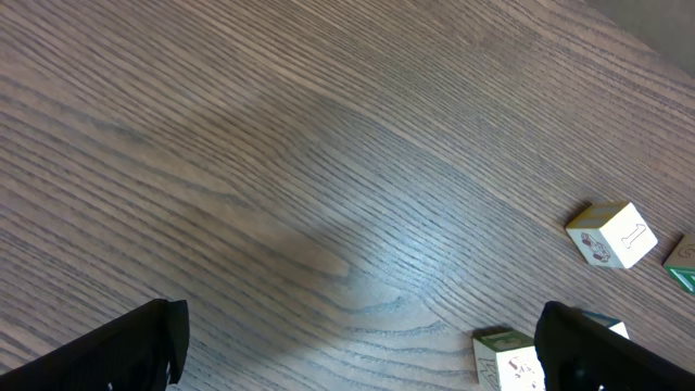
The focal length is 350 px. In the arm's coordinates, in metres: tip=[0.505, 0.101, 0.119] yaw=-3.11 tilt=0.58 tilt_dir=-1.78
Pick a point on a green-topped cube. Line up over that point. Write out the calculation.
Green-topped cube: at (509, 358)
Going straight down, the gripper lands at: (317, 273)
Gap right in the image: about 0.107 m
Gap up in the image: about -0.045 m
Image right, in the arm's axes = (cos(yaw), sin(yaw)) = (cos(-3.11), sin(-3.11)) = (-1.000, -0.032)
Image up, in the arm's axes = (-sin(yaw), cos(yaw)) = (0.032, -1.000)
Move = gap right * image right + gap up * image up = 0.107 * (-1.000, -0.032) + (-0.045) * (0.032, -1.000) = (-0.108, 0.042) m
Target = tip + move = (0.505, 0.101) + (-0.108, 0.042) = (0.397, 0.143) m
Distance to move = sqrt((-0.108)^2 + 0.042^2) = 0.116 m
Lined up before moving (within 0.02 m)? 0.116 >= 0.02, so no
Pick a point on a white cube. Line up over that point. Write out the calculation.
White cube: at (610, 232)
Going straight down, the gripper lands at: (317, 273)
Gap right in the image: about 0.176 m
Gap up in the image: about 0.025 m
Image right, in the arm's axes = (cos(yaw), sin(yaw)) = (cos(-3.11), sin(-3.11)) = (-1.000, -0.032)
Image up, in the arm's axes = (-sin(yaw), cos(yaw)) = (0.032, -1.000)
Move = gap right * image right + gap up * image up = 0.176 * (-1.000, -0.032) + 0.025 * (0.032, -1.000) = (-0.175, -0.031) m
Target = tip + move = (0.505, 0.101) + (-0.175, -0.031) = (0.330, 0.070) m
Distance to move = sqrt((-0.175)^2 + (-0.031)^2) = 0.178 m
Lined up before moving (within 0.02 m)? 0.178 >= 0.02, so no
